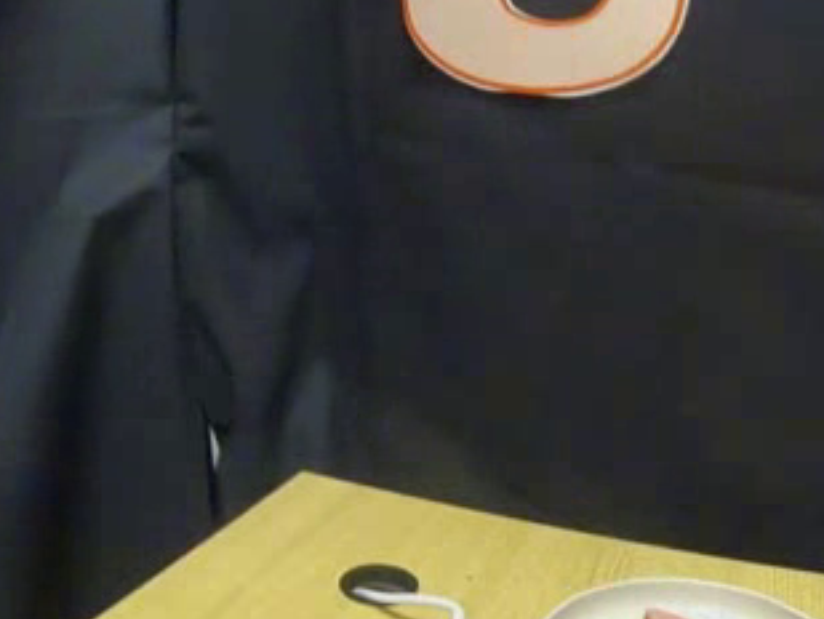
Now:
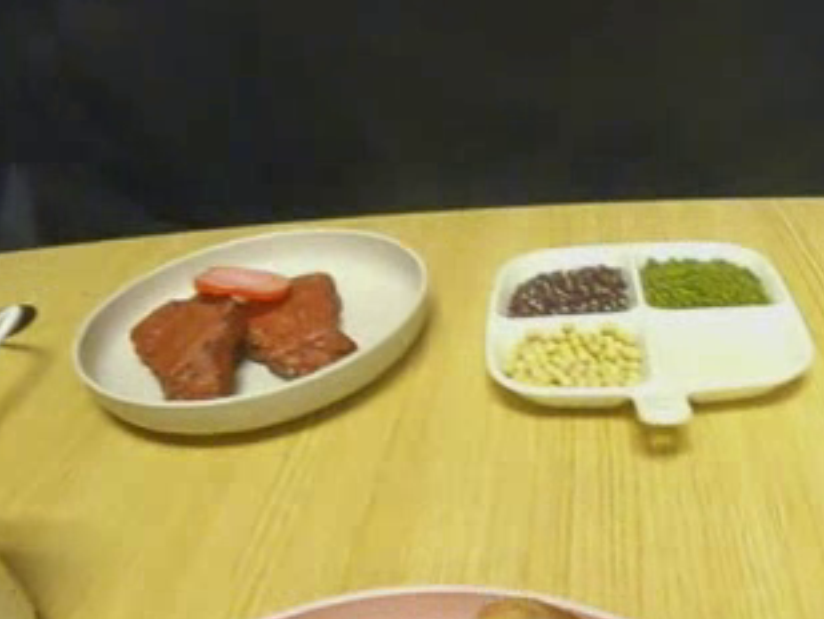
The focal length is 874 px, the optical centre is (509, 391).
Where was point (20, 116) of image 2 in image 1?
[339, 312]
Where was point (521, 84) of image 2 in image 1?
out of view
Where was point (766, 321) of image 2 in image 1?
out of view
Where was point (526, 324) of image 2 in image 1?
out of view
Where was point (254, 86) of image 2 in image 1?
[634, 384]
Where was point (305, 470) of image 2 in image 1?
out of view
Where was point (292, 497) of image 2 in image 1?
out of view
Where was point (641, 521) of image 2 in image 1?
out of view
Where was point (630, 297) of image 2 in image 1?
out of view
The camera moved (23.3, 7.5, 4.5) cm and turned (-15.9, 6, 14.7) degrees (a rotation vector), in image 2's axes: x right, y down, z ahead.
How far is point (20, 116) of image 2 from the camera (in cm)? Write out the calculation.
In image 1: (339, 312)
Lens distortion: too large to triangulate
Depth by eye ≈ 80.0 cm
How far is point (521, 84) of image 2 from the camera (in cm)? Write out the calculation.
In image 1: out of view, so can't triangulate
Depth by eye ≈ 69.8 cm
